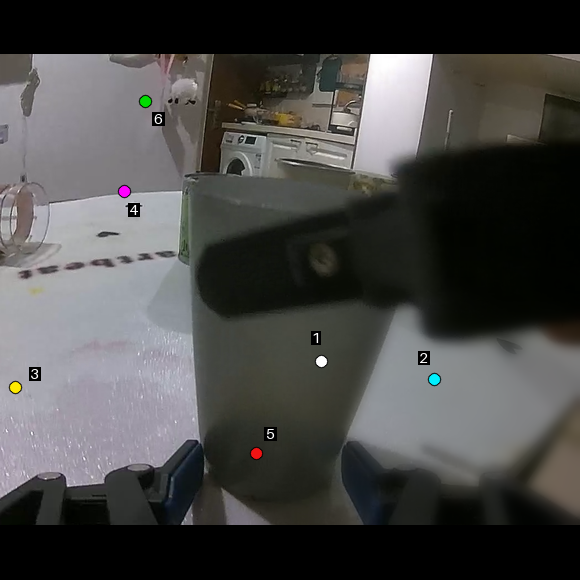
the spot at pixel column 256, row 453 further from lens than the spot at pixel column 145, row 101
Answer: nope
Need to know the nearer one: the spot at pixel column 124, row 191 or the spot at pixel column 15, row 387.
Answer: the spot at pixel column 15, row 387
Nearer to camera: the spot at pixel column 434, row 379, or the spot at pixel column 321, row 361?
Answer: the spot at pixel column 321, row 361
